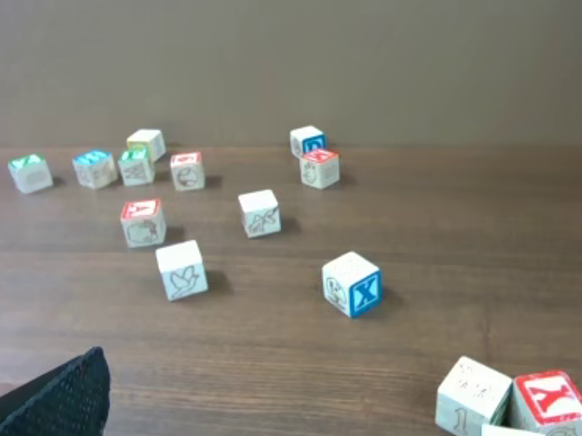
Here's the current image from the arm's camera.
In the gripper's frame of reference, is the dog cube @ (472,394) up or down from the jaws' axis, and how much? down by 5.1 inches
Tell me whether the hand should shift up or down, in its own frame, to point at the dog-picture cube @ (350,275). down
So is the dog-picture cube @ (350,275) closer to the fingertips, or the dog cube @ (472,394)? dog cube
